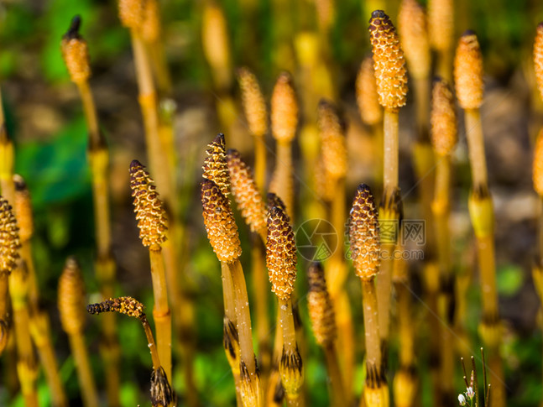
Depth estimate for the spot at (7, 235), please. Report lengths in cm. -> 31.7cm
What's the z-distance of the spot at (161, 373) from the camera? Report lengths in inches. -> 12.3in
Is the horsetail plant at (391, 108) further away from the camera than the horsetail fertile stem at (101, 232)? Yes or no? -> no
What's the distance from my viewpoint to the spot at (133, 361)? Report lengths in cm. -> 50.9cm
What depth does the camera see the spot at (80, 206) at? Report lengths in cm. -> 53.8cm
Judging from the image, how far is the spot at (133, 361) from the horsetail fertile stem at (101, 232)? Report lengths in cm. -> 12.2cm
